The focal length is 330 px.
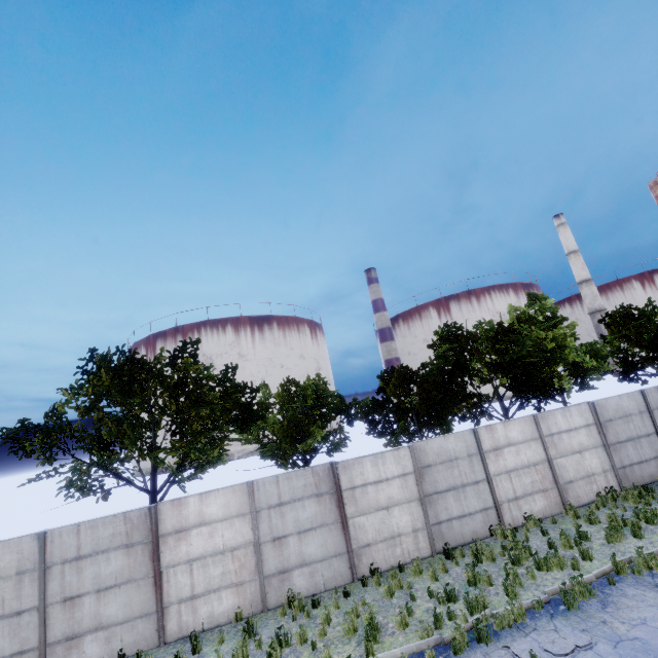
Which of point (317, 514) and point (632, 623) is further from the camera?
point (317, 514)

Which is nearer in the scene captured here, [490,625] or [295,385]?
[490,625]

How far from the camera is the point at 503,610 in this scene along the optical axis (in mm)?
7840

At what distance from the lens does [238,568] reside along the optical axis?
33.5 ft

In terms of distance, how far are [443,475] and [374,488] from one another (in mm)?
2780

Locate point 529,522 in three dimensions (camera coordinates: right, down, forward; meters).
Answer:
(7.29, 7.03, 11.94)

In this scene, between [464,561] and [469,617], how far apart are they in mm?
2810

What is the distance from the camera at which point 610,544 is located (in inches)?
392

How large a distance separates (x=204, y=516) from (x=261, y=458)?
7470mm

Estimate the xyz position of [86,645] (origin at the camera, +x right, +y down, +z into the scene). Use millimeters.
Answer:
(-6635, 8663, 9016)

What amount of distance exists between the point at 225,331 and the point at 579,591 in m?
72.9

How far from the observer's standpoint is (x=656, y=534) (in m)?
10.0

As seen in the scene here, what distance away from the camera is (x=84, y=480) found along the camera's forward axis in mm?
11227

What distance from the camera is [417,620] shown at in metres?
8.29

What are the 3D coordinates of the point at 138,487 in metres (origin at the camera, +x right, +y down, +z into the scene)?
(-7.23, 6.02, 12.47)

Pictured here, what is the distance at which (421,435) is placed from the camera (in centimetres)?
1748

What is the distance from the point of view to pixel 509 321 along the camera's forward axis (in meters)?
23.2

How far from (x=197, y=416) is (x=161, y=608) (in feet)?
18.0

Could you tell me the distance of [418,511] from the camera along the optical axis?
11.6 m

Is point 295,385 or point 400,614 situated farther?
point 295,385

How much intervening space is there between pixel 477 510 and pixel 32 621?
13.9 metres

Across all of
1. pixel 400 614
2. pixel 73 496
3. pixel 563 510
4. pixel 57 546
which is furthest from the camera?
pixel 563 510

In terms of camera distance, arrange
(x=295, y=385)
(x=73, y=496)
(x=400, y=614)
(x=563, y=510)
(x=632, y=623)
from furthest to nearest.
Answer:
(x=295, y=385), (x=563, y=510), (x=73, y=496), (x=400, y=614), (x=632, y=623)
